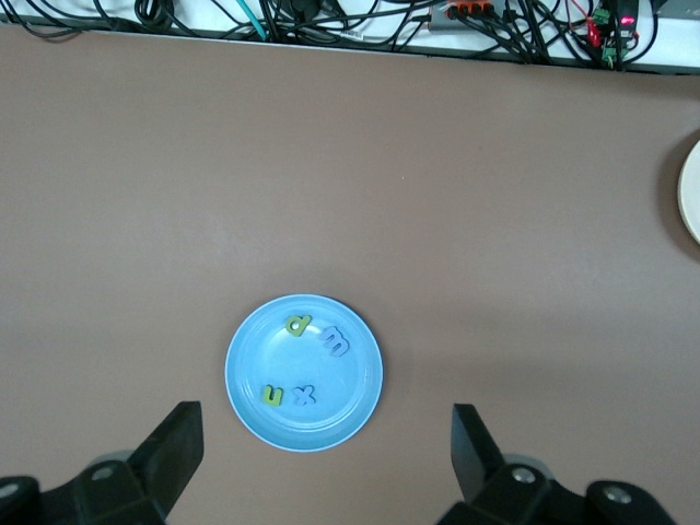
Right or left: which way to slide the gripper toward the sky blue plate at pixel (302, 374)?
Left
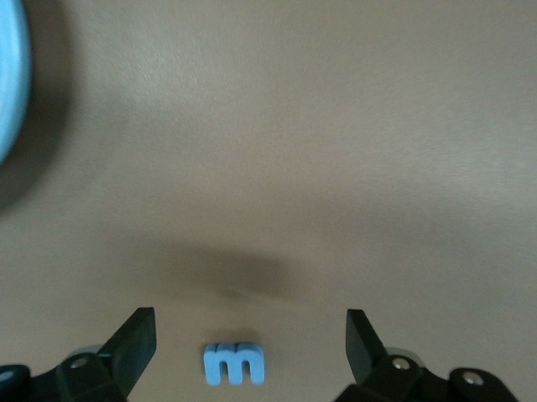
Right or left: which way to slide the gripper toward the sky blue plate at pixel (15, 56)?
Left
